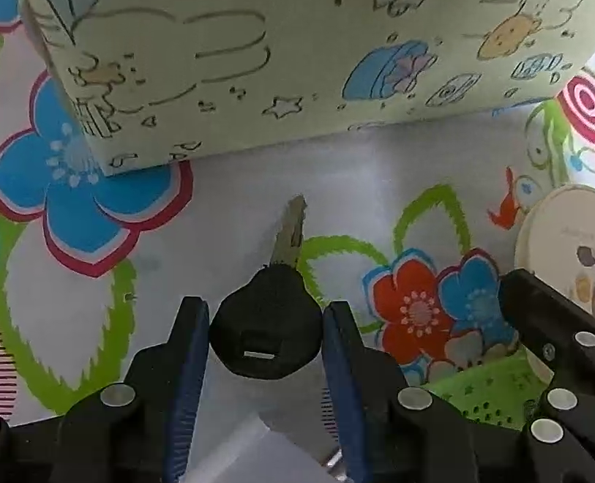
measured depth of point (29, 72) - 16.3 centimetres.
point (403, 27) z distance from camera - 10.9 centimetres.
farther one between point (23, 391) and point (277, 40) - Point (23, 391).
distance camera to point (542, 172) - 19.1 centimetres.
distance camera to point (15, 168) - 15.2 centimetres.
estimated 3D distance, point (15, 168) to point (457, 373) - 19.1 centimetres.
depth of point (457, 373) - 16.1 centimetres.
